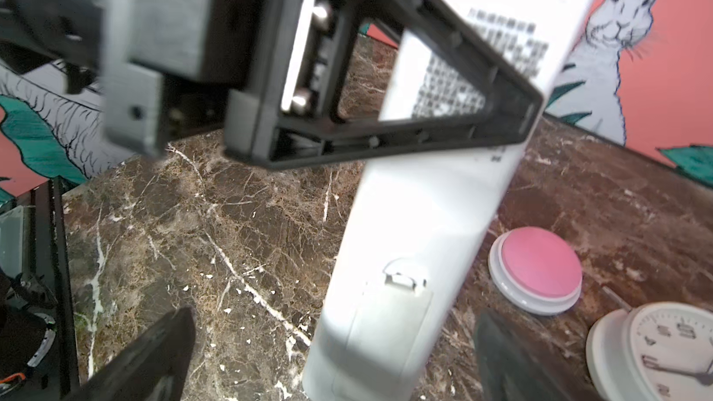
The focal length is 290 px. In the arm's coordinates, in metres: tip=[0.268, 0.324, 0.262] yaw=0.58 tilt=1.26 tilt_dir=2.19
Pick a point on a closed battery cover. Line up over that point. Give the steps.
Closed battery cover: pixel (387, 323)
Where the gripper would land: (339, 359)
Error right in the picture ~ 0.020 m
Error up in the picture ~ 0.007 m
Picture right, in the arm's axes = (cos(yaw), sin(yaw)) = (cos(0.58), sin(0.58)) = (0.836, 0.548)
Picture up, in the arm's axes = (-sin(yaw), cos(yaw)) = (-0.548, 0.836)
Move = error right * picture right + error up * picture up = 0.020 * (0.836, 0.548) + 0.007 * (-0.548, 0.836) = (0.013, 0.017) m
Target = tip + move = (0.268, 0.324) + (0.013, 0.017) = (0.281, 0.341) m
Length of the move = sqrt(0.013**2 + 0.017**2) = 0.021 m
Lined up before the move (within 0.02 m)? 0.021 >= 0.02, so no
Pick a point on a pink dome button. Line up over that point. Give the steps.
Pink dome button: pixel (534, 269)
Where the gripper would land: (339, 359)
Error right in the picture ~ 0.187 m
Error up in the picture ~ 0.106 m
Picture right, in the arm's axes = (cos(yaw), sin(yaw)) = (cos(0.58), sin(0.58)) = (0.836, 0.548)
Picture up, in the arm's axes = (-sin(yaw), cos(yaw)) = (-0.548, 0.836)
Move = error right * picture right + error up * picture up = 0.187 * (0.836, 0.548) + 0.106 * (-0.548, 0.836) = (0.098, 0.191) m
Target = tip + move = (0.268, 0.324) + (0.098, 0.191) = (0.366, 0.515) m
Length of the move = sqrt(0.098**2 + 0.191**2) = 0.215 m
Lined up before the move (within 0.02 m)? 0.215 >= 0.02, so no
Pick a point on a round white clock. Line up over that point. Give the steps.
Round white clock: pixel (675, 356)
Where the gripper would land: (339, 359)
Error right in the picture ~ 0.255 m
Error up in the picture ~ 0.029 m
Picture right, in the arm's axes = (cos(yaw), sin(yaw)) = (cos(0.58), sin(0.58)) = (0.836, 0.548)
Picture up, in the arm's axes = (-sin(yaw), cos(yaw)) = (-0.548, 0.836)
Move = error right * picture right + error up * picture up = 0.255 * (0.836, 0.548) + 0.029 * (-0.548, 0.836) = (0.197, 0.164) m
Target = tip + move = (0.268, 0.324) + (0.197, 0.164) = (0.465, 0.488) m
Length of the move = sqrt(0.197**2 + 0.164**2) = 0.256 m
Lined up before the move (within 0.02 m)? 0.256 >= 0.02, so no
